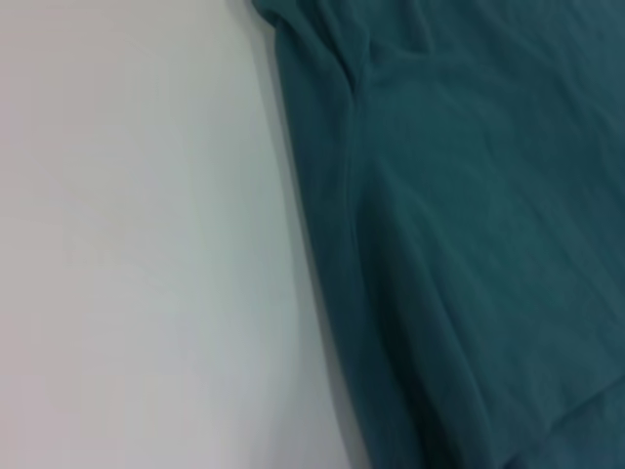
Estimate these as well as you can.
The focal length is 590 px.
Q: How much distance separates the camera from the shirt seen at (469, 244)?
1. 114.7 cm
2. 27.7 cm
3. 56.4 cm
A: 2. 27.7 cm
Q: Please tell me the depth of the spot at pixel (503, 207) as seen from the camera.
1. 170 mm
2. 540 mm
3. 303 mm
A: 3. 303 mm
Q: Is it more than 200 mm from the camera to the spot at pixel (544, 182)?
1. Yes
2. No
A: 1. Yes
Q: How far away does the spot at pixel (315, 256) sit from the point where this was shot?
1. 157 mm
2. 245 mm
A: 2. 245 mm
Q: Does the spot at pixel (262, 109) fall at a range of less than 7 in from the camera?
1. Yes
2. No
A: 2. No
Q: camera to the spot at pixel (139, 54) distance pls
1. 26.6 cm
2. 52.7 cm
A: 1. 26.6 cm
